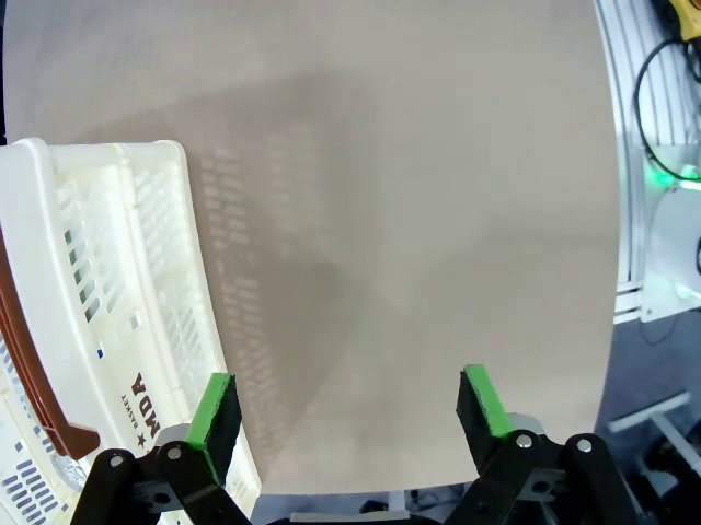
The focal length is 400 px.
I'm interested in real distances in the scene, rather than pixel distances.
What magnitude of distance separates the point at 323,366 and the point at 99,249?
21.8 cm

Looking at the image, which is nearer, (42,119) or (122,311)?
(122,311)

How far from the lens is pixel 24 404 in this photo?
313mm

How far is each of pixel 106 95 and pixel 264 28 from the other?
0.157 metres

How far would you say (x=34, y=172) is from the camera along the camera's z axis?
0.136 m

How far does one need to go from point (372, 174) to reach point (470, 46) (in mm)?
129

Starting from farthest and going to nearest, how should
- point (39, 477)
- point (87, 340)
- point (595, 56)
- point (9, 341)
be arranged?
1. point (39, 477)
2. point (595, 56)
3. point (87, 340)
4. point (9, 341)

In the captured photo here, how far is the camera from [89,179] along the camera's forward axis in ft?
0.601

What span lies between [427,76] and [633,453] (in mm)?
2025

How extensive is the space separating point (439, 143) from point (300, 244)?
135 mm

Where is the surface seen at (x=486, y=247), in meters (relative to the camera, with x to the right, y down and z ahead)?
(0.111, -0.017, 0.308)

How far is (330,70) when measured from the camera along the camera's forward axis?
0.907 ft

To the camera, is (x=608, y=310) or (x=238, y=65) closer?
(x=238, y=65)

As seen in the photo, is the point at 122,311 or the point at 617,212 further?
the point at 617,212

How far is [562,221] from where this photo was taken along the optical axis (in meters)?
0.298

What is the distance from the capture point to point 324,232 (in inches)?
12.33

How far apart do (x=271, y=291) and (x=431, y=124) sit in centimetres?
18.7

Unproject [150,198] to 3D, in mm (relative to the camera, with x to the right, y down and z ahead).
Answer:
(-137, -49, 248)

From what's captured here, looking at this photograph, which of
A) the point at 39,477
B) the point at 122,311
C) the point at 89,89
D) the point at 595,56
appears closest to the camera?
the point at 122,311

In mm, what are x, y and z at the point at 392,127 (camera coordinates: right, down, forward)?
(33, -107, 286)

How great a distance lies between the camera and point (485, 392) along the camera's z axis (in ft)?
0.377

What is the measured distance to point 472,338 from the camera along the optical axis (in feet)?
1.088

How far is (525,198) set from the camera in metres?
0.295
